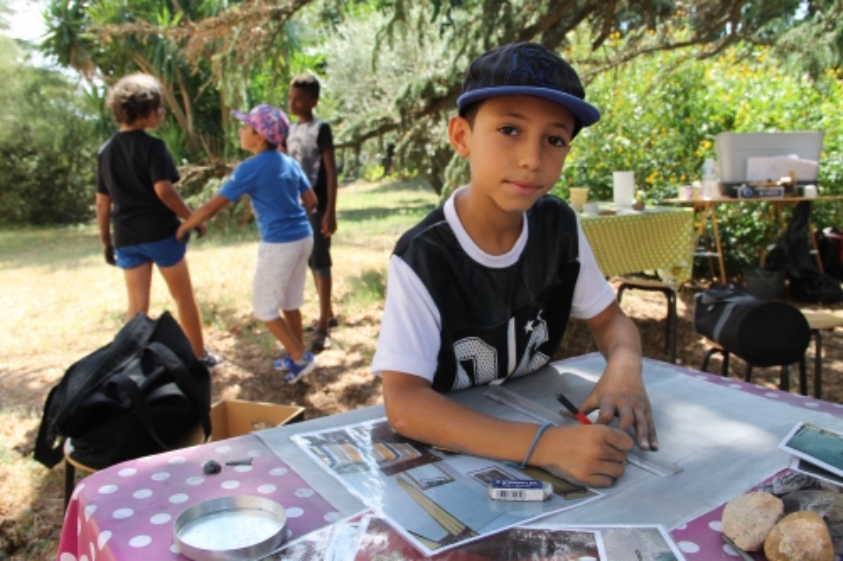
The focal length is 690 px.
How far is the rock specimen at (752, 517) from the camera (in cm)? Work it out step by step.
Opposite edges: (771, 493), (737, 546)
Real span: about 8.2 cm
Span in the image = sqrt((771 - 737)^2 + (546 - 493)^2) = 63 px
Distance from the camera = focal length * real span / span in the image = 690 * 8.2 / 63 = 89.8 cm
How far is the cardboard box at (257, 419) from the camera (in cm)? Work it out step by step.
Opposite edges: (212, 428), (304, 408)
Real span: about 37.4 cm
Span in the image = sqrt((304 - 212)^2 + (428 - 408)^2) = 94 px
Distance from the camera = focal length * real span / span in the image = 690 * 37.4 / 94 = 274.5 cm
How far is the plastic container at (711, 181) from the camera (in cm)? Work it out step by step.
Opposite edges: (709, 158), (710, 199)
Real span: about 38.7 cm
Span in the image = sqrt((710 - 709)^2 + (199 - 158)^2) = 41 px
Distance from the camera = focal length * real span / span in the image = 690 * 38.7 / 41 = 651.3 cm
